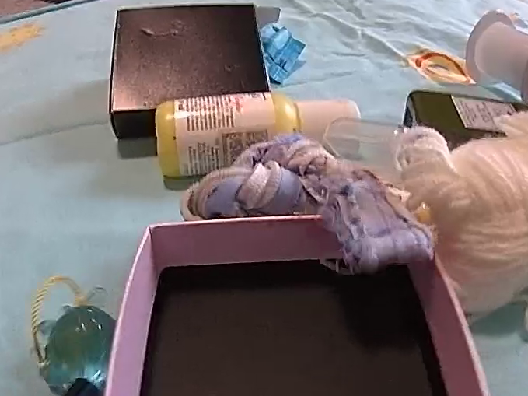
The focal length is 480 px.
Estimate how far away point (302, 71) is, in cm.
25.7
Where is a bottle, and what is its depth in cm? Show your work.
Position in the image: (202, 134)
Endpoints: (156, 140), (331, 121)
Apparent span = √((331 − 156)² + (140 − 121)²) = 176 px
True span ≈ 6.7 cm
Distance from the camera = focal length × true span / apparent span = 480 × 6.7 / 176 = 18.3 cm
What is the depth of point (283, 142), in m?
0.15
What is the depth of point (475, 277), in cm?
11.8
